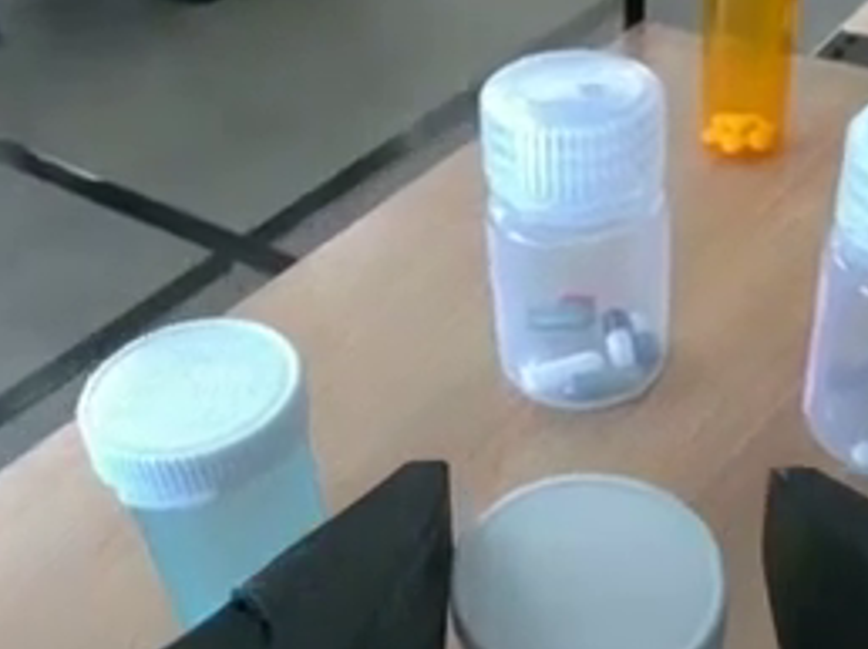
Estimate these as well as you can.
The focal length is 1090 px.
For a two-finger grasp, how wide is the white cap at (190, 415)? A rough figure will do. 1 in
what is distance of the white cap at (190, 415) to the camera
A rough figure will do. 5 in
